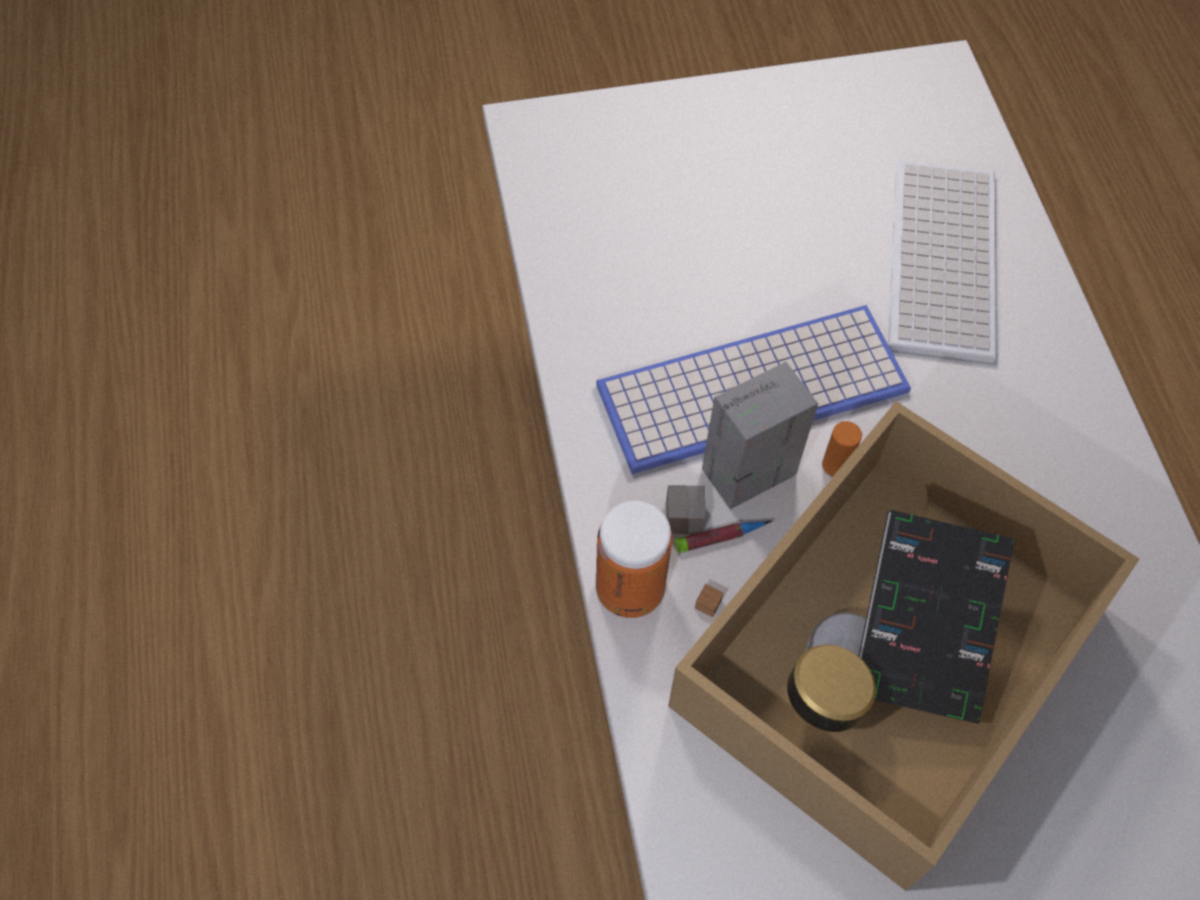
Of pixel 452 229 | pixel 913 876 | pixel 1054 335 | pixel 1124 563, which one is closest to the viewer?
pixel 913 876

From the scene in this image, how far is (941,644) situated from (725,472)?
0.975 ft

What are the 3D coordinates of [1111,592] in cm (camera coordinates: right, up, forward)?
(52.2, -14.5, 134.2)

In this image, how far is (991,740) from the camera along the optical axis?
1384mm

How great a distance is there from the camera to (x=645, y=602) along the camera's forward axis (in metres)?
1.41

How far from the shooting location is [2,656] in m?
2.13

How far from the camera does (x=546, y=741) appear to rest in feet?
6.80

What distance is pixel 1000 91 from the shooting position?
9.093 feet

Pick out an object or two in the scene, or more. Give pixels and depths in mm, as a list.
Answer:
- cylinder [841, 446]: 1476 mm
- jar [632, 559]: 1324 mm

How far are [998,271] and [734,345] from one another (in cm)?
37.1

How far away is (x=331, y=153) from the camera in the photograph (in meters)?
2.66

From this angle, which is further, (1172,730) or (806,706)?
(1172,730)

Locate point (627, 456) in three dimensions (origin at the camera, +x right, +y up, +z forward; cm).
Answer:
(3.2, -0.8, 153.3)

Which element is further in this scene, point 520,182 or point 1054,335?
point 520,182

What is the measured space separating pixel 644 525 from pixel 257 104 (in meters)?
1.76

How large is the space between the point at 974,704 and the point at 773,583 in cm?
24.2

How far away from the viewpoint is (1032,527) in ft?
4.69

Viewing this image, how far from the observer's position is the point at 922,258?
5.501ft
